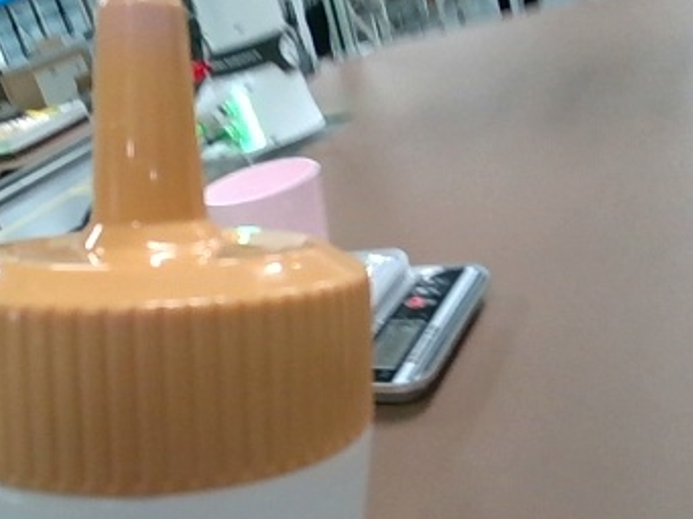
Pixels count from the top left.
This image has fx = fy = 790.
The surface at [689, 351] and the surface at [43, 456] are 0.417 m apart.
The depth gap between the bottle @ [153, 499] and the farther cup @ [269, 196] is 0.397 m.
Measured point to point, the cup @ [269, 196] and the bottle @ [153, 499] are 0.402 m apart.
